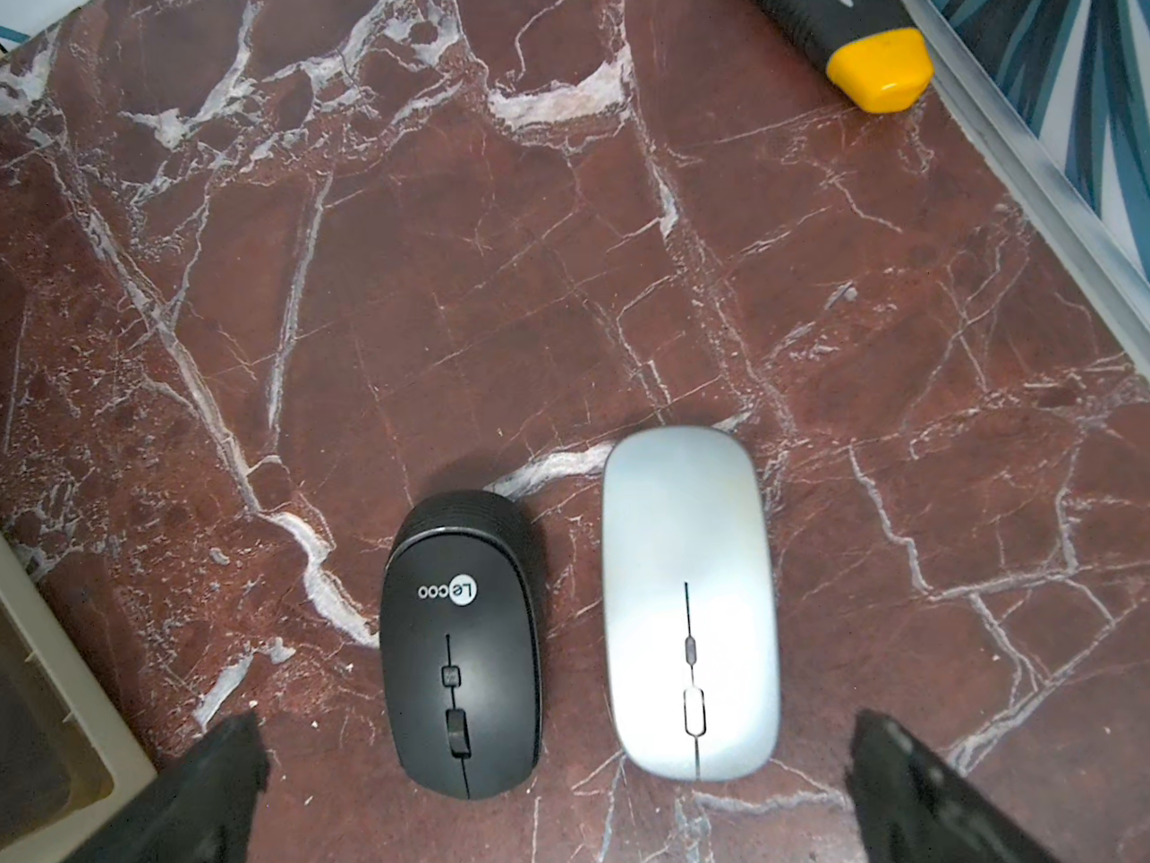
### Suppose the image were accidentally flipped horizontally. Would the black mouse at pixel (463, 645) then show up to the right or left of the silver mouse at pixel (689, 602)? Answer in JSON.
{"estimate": "right"}

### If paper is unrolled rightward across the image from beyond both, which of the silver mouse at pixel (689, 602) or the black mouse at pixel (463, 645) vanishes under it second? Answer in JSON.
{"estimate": "the silver mouse"}

